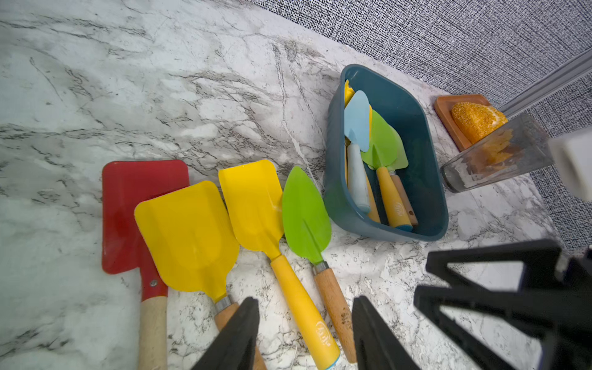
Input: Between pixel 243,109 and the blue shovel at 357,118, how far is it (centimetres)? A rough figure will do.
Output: about 17 centimeters
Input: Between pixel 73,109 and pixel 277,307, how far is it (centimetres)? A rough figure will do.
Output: about 26 centimeters
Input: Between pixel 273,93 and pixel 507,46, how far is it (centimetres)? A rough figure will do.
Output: about 60 centimeters
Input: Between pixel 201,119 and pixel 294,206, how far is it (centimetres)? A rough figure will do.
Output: about 15 centimeters
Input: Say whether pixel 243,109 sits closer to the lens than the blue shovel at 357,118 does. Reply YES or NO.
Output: YES
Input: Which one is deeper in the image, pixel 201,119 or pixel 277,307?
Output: pixel 201,119
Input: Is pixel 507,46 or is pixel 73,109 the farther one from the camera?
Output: pixel 507,46
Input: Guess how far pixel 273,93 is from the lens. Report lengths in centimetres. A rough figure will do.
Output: about 30 centimeters
